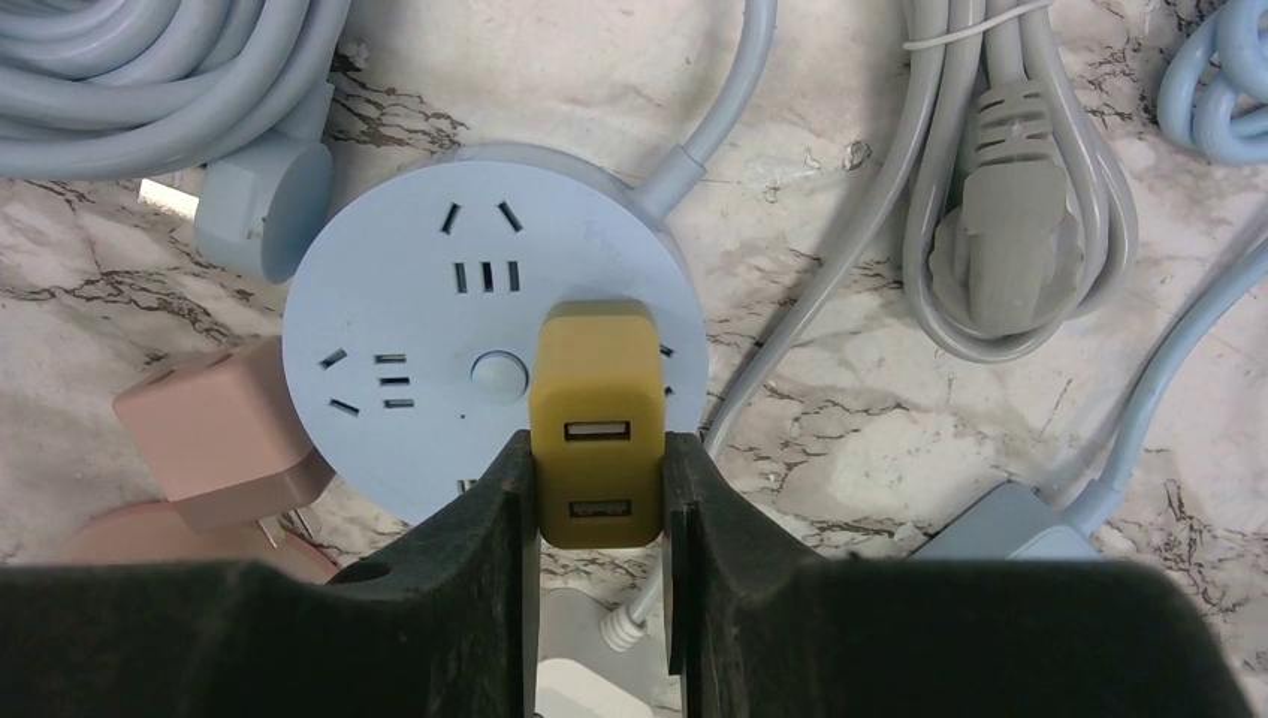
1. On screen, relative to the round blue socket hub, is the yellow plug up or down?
Down
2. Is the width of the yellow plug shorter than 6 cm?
Yes
